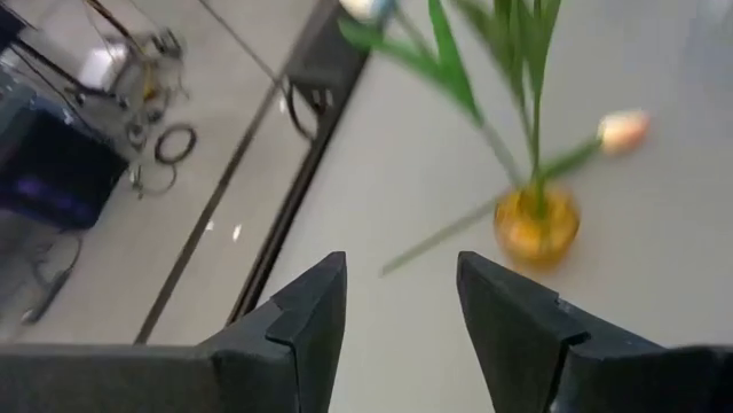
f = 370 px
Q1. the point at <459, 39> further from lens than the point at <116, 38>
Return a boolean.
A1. False

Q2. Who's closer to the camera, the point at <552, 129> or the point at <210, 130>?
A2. The point at <552, 129>

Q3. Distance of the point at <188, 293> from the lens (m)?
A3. Approx. 1.60 m

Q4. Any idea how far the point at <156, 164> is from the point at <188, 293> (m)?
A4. Approx. 0.88 m

